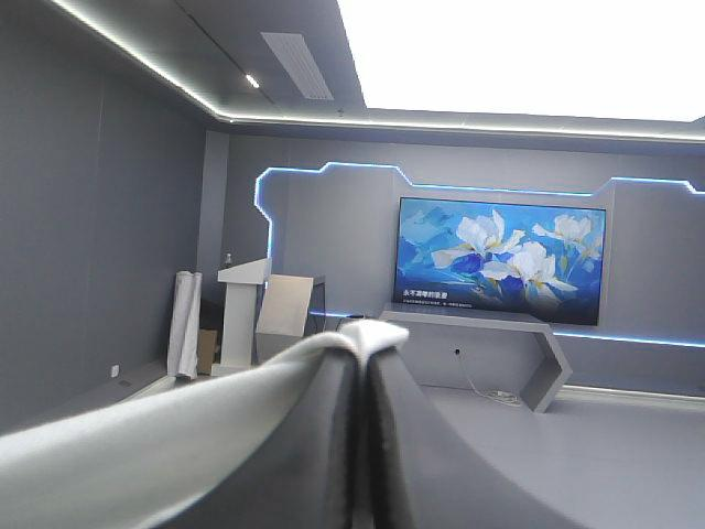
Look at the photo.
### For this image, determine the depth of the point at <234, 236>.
201.5 centimetres

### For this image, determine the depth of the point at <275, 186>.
201.5 centimetres

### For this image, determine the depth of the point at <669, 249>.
192.9 centimetres

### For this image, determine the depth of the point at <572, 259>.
195.4 centimetres

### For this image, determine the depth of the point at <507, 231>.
194.5 centimetres

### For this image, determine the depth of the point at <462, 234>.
195.8 centimetres

